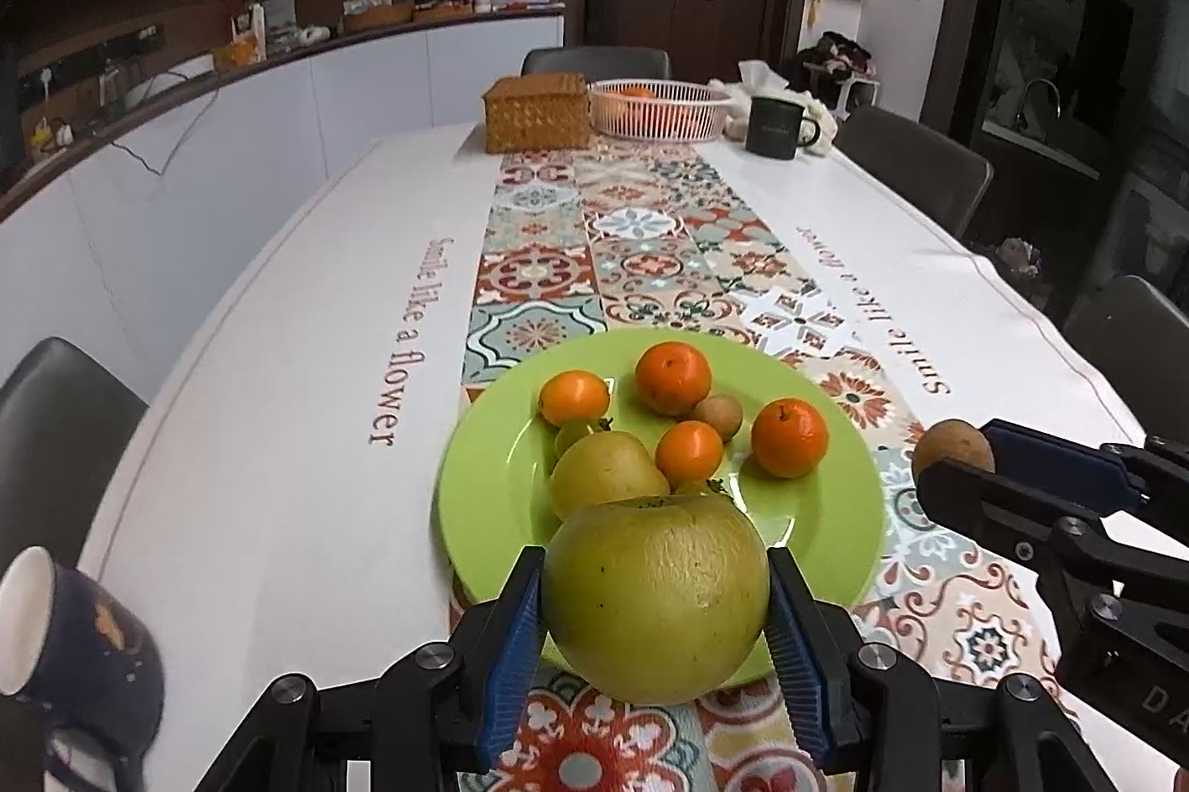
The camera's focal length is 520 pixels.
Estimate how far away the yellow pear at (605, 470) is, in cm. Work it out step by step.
True size ≈ 4.4 cm
Edge pixels: (549, 485), (652, 458)
Apparent size = √((652 − 549)² + (485 − 458)²) = 106 px
Distance = focal length × true size ÷ apparent size = 520 × 4.4 ÷ 106 = 21.6 cm
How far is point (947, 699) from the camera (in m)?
0.07
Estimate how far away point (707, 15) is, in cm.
167.9
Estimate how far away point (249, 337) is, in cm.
33.4
